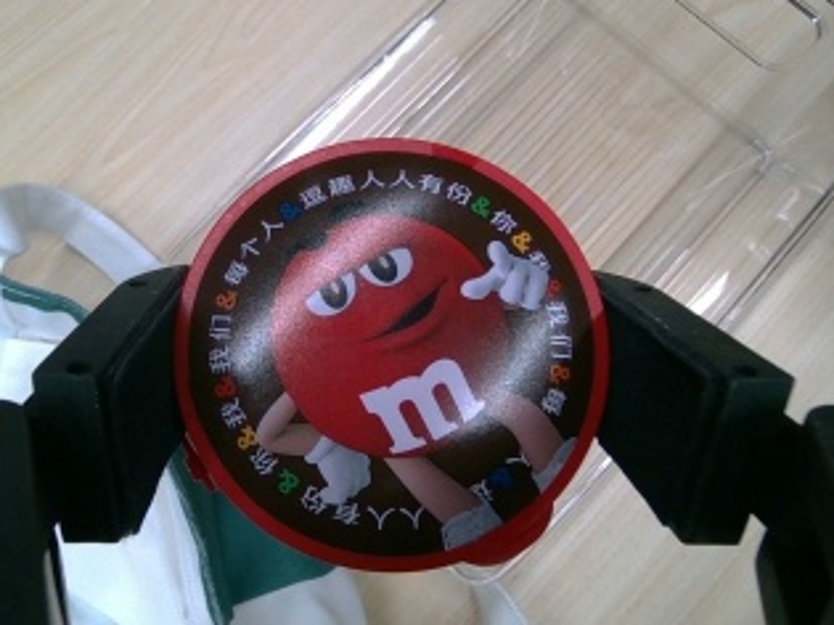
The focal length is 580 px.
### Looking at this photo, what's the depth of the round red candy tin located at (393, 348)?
9 centimeters

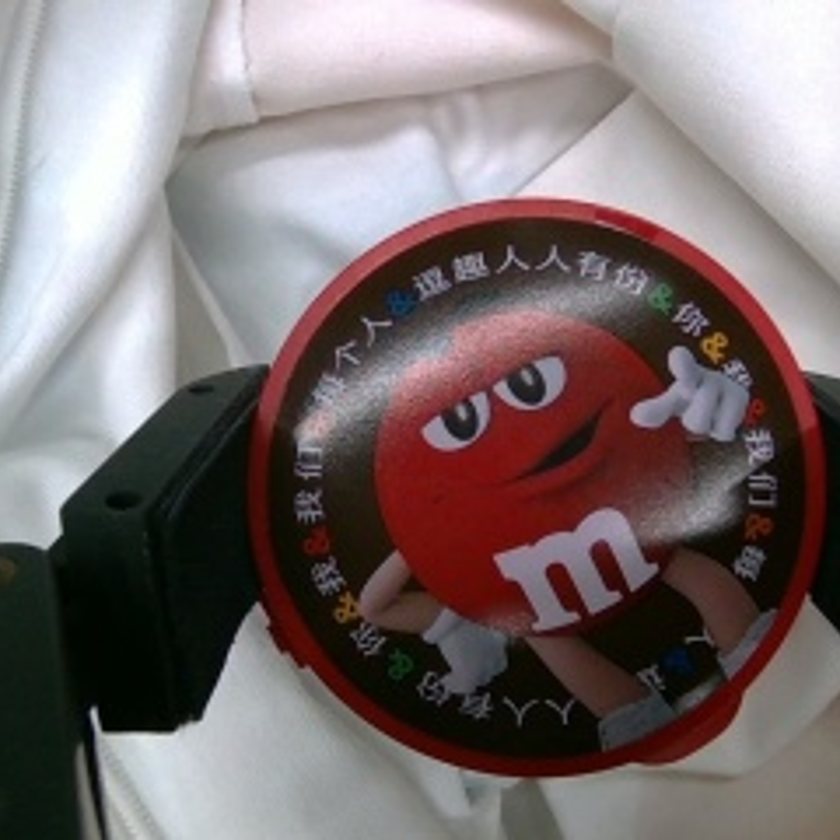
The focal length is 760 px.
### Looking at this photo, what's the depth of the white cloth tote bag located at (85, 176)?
16 centimeters

